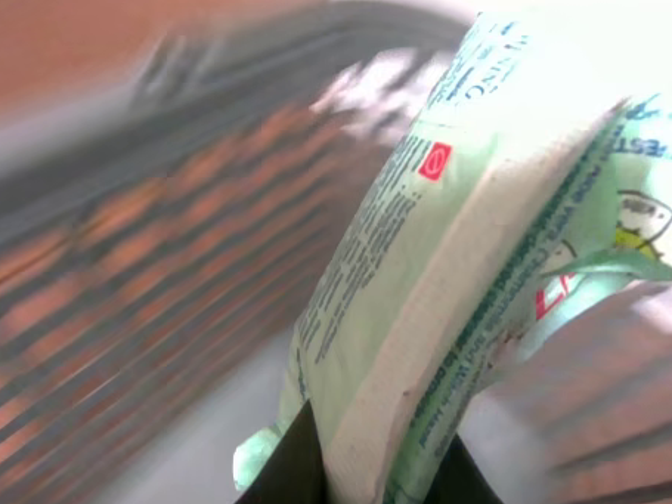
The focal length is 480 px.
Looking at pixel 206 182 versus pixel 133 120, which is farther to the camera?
pixel 206 182

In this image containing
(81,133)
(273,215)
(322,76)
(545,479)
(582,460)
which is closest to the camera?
(81,133)

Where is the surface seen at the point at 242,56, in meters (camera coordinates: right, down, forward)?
(-0.038, -0.079, 0.197)

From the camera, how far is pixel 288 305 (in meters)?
0.365

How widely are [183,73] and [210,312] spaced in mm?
142

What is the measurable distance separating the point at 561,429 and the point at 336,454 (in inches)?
12.35

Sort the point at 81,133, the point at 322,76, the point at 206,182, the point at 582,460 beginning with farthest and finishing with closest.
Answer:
the point at 582,460 > the point at 322,76 > the point at 206,182 > the point at 81,133

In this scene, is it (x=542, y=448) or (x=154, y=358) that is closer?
(x=154, y=358)

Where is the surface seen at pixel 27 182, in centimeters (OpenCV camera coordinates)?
(-9.4, -2.1, 15.1)

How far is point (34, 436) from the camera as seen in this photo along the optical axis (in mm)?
217

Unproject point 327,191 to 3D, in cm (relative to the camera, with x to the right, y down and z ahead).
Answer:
(-0.5, -3.9, 31.0)

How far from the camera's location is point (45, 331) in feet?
0.618

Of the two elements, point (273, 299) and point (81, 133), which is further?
point (273, 299)

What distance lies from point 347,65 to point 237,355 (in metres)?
0.205

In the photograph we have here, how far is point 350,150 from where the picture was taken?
0.298 meters

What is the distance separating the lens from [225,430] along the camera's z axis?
1.101ft

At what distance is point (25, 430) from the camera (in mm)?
210

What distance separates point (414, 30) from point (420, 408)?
23.5 centimetres

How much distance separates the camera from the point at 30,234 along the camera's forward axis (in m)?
0.161

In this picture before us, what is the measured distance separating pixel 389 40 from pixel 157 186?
0.478 ft

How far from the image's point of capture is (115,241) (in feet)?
0.632

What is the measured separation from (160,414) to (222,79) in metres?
0.207

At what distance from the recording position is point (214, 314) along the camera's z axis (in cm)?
28.3
